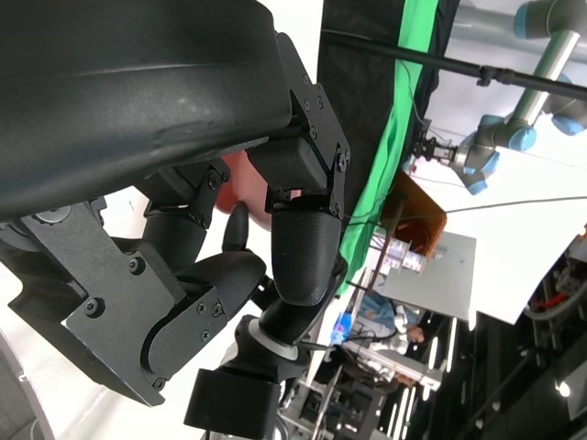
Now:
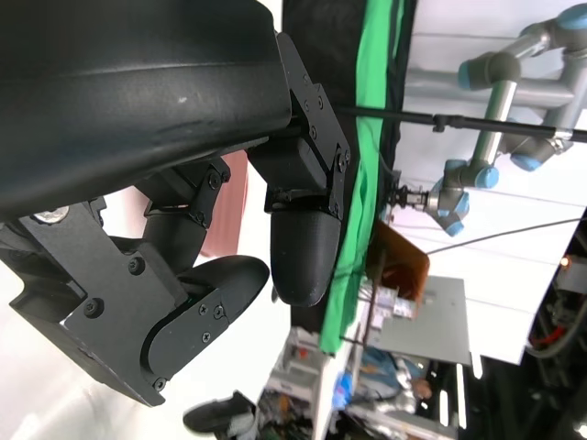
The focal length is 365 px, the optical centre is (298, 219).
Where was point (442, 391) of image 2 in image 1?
[435, 338]
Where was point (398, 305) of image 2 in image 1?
[408, 258]
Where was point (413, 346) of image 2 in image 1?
[415, 298]
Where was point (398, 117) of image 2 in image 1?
[440, 64]
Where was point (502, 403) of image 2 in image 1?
[489, 355]
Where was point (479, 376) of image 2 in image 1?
[471, 328]
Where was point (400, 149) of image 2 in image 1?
[435, 97]
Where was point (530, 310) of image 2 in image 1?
[537, 276]
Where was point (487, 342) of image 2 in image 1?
[487, 300]
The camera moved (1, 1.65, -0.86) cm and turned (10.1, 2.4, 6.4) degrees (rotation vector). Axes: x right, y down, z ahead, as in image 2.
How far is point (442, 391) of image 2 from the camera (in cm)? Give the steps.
Match in image 1: (435, 338)
Lens distortion: small
Corrected for the turn = (435, 338) rotated by (-10.1, -2.4, -6.4) degrees = (444, 395)
Parallax in y = 395 - 391 = 4 px, too small to triangulate
Depth ≈ 415.7 cm
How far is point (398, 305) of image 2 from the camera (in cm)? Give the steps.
Match in image 1: (408, 258)
Lens distortion: small
Corrected for the turn = (408, 258) rotated by (-10.1, -2.4, -6.4) degrees = (402, 312)
Parallax in y = 312 - 305 = 7 px, too small to triangulate
Depth ≈ 111.4 cm
